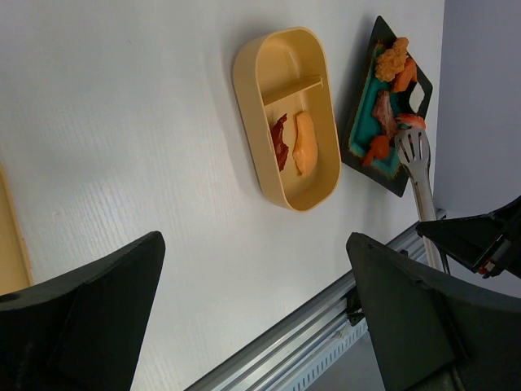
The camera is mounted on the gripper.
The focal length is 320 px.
Are you pointing at the tray at <281, 77> closely enough that the miss is under 4 cm? Return JSON.
=> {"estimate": false}
Which way, and how far, should the hand shift sideways to be centered on the food at <306, 150> in centimetres? Return JSON. Positive means right.
=> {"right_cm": 5.5}
